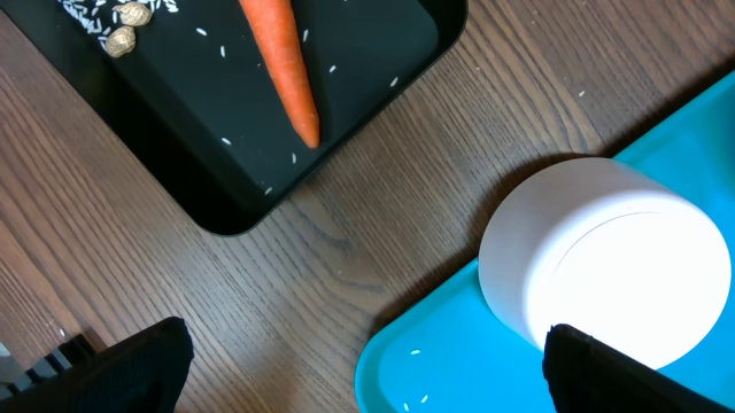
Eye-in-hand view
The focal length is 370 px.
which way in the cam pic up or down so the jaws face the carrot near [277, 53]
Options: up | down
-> up
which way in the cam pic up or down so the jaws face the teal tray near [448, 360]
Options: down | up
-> down
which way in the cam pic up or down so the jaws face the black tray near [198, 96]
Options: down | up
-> up
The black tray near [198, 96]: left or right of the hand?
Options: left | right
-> left
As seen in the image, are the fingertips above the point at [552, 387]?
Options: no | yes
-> yes
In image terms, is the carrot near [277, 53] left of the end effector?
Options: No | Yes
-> Yes
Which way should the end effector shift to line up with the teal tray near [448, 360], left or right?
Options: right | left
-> right
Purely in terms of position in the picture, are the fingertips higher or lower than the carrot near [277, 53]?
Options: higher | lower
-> lower
